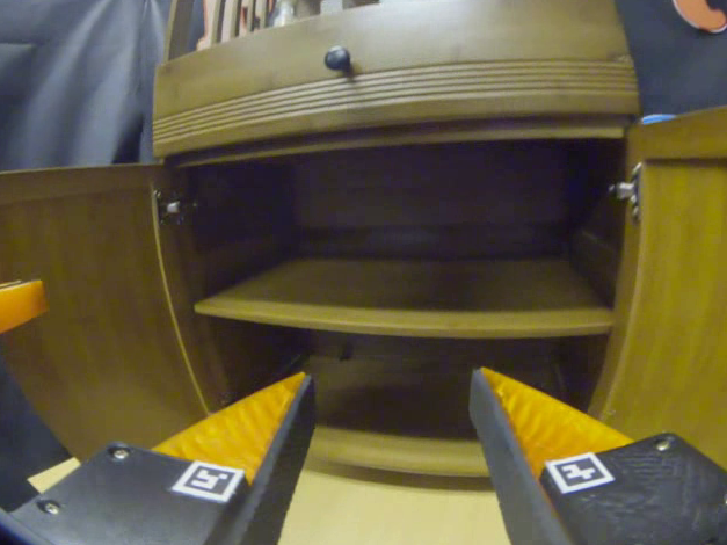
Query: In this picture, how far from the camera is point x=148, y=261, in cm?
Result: It's 40.9 centimetres away.
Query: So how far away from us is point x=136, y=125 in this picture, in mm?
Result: 808 millimetres, roughly.
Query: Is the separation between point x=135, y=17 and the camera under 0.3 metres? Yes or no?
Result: no
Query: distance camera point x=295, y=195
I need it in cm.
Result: 74.0 centimetres, roughly.
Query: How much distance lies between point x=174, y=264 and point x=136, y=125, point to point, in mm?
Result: Estimated: 669 millimetres.
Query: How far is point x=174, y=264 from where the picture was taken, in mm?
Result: Roughly 455 millimetres from the viewpoint.
